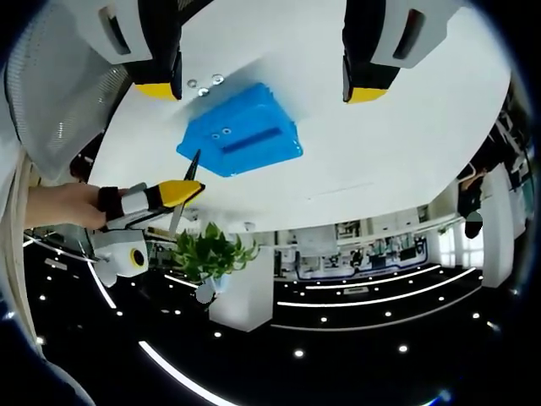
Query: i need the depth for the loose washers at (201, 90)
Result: about 0.211 metres
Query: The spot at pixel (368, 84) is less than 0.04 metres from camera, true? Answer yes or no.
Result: no
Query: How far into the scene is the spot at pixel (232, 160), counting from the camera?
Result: about 0.334 metres
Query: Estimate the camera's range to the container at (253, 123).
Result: about 0.273 metres
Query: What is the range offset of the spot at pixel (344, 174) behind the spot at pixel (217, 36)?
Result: about 0.299 metres
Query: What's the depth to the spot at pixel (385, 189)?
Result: about 0.524 metres
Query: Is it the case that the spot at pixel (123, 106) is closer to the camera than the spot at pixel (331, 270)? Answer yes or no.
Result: yes
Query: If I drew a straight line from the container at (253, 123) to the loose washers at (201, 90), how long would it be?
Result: about 0.098 metres
